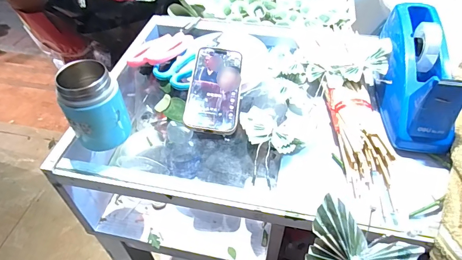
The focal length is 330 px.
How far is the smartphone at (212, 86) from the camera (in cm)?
49.0
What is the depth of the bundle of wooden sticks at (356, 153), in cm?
42.6
